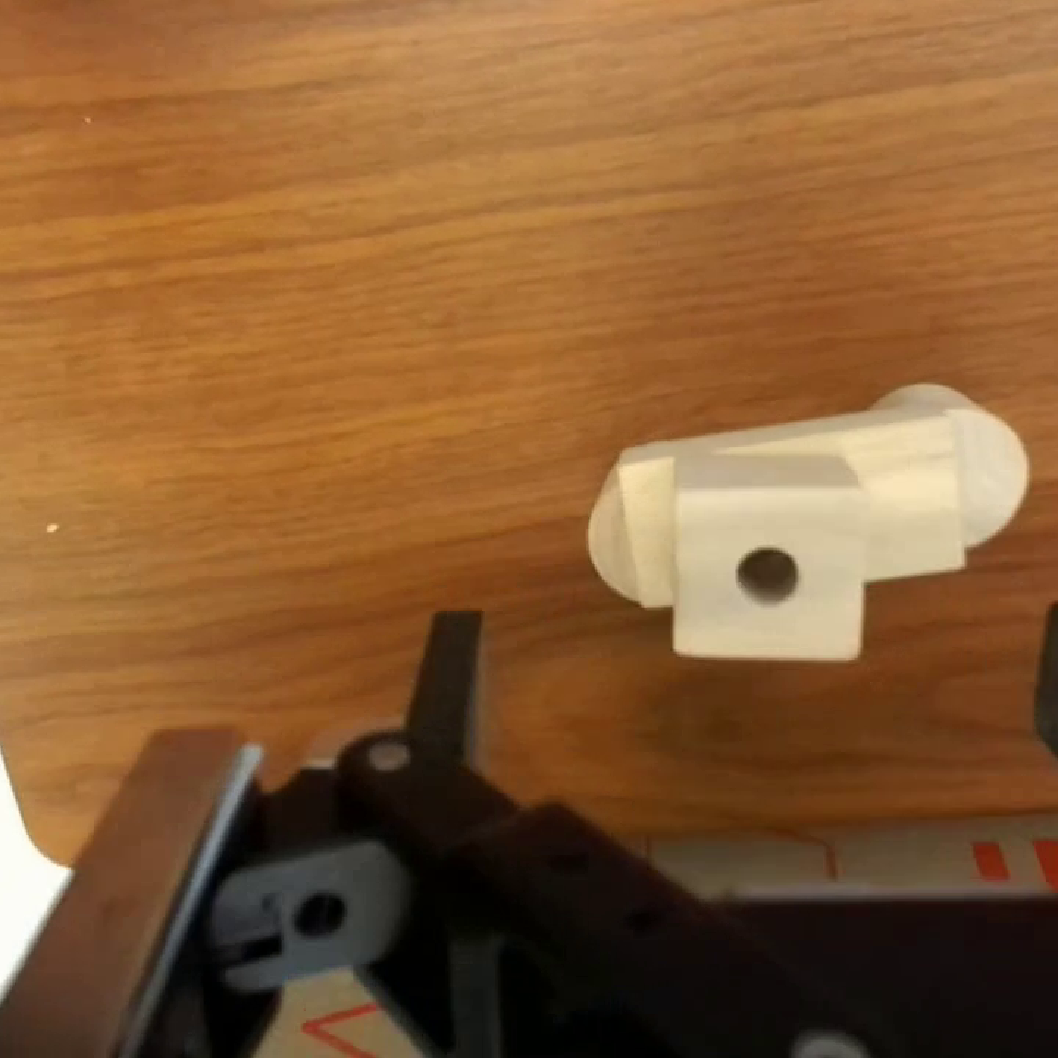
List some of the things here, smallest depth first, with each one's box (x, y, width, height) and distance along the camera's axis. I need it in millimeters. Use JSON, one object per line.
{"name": "cream rectangular block", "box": [614, 409, 351, 199], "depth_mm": 191}
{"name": "cream block with hole", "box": [588, 384, 441, 224], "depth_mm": 191}
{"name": "cream round block", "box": [588, 384, 441, 276], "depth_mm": 191}
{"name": "cream rectangular block", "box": [673, 453, 197, 207], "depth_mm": 200}

